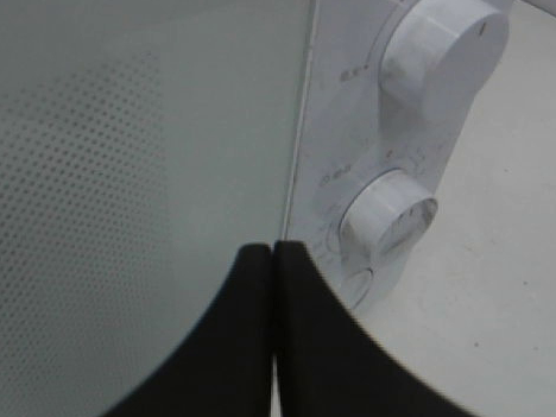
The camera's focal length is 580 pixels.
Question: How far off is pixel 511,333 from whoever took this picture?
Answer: Around 338 mm.

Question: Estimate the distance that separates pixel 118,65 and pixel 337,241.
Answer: Somewhere around 134 mm.

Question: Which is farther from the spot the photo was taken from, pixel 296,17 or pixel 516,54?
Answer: Pixel 516,54 is deeper.

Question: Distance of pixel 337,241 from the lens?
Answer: I'd estimate 229 mm.

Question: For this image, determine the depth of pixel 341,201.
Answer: 211 mm, roughly.

